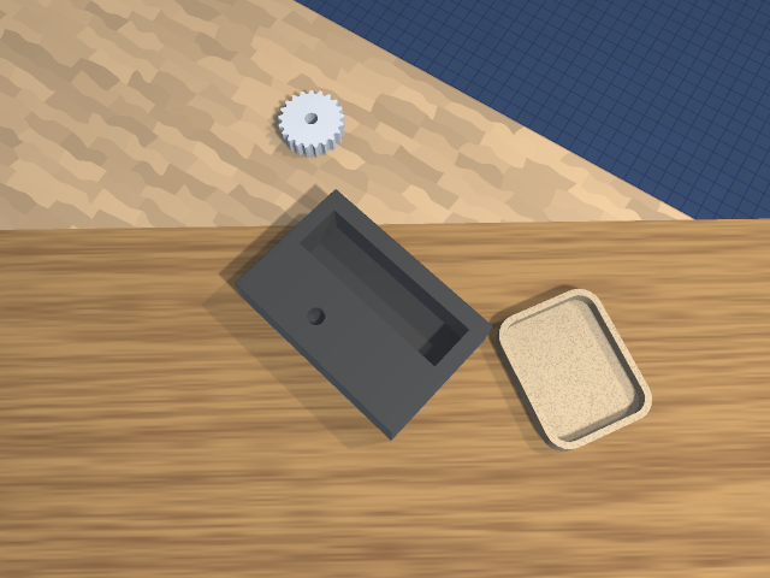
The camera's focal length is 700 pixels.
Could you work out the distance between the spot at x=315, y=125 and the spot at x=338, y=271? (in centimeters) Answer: 9.4 centimeters
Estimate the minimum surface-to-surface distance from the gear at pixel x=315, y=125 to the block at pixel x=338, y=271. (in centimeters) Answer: 3.9 centimeters
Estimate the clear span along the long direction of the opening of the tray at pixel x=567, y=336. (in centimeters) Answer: 7.0 centimeters
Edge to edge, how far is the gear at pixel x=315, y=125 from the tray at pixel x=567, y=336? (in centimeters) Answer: 14.9 centimeters
